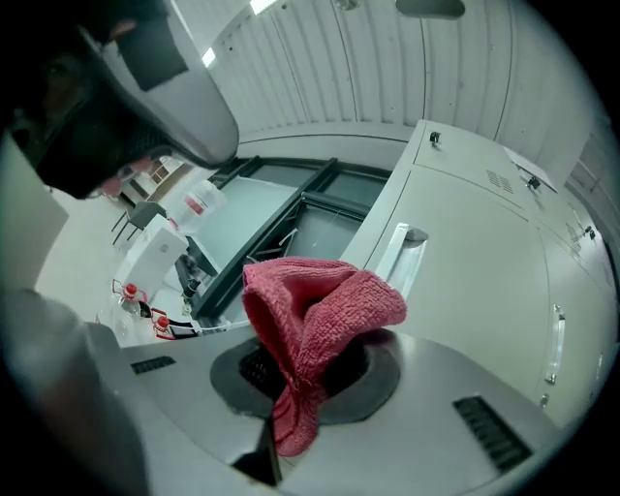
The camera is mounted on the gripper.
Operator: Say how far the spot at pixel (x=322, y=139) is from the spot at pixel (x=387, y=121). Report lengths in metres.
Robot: Close to 0.789 metres.
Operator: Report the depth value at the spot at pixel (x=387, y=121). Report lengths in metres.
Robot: Depth: 1.205 metres.
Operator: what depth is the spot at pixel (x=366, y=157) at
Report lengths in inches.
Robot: Depth: 56.6 inches.
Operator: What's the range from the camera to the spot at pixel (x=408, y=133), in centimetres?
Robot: Roughly 107.7 centimetres.
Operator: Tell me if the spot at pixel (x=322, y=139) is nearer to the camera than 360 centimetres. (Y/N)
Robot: Y.
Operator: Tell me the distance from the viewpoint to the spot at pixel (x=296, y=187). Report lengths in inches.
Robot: It's about 69.9 inches away.
